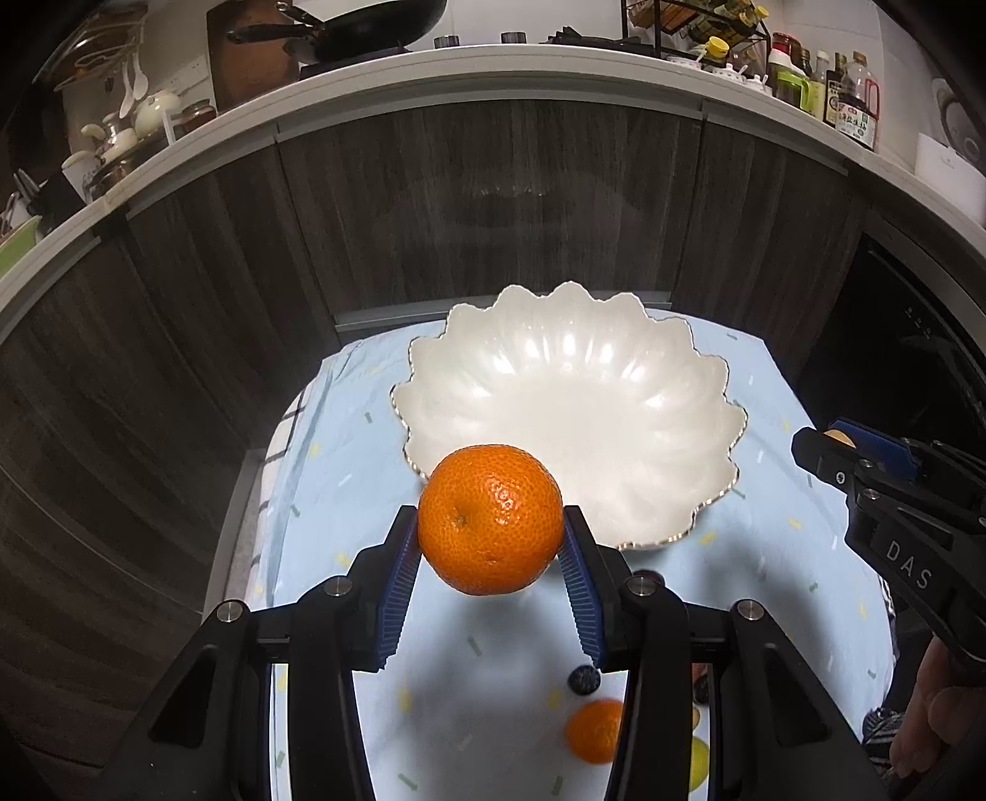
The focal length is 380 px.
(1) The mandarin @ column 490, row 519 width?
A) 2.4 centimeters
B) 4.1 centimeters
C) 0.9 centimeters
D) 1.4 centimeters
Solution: B
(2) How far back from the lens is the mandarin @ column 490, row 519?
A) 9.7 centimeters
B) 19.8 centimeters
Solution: A
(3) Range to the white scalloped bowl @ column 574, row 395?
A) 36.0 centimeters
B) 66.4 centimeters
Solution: A
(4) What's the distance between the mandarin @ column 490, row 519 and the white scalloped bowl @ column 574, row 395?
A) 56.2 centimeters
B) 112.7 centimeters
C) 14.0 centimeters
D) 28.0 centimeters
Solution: D
